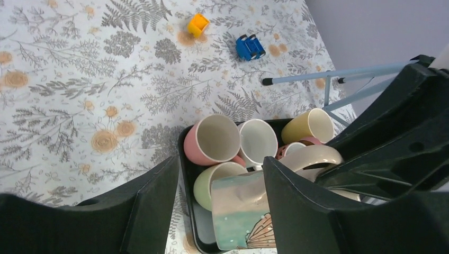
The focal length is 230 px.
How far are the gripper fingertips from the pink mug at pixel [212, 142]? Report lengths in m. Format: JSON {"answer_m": 0.301}
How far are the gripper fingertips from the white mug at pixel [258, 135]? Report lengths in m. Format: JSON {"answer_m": 0.340}
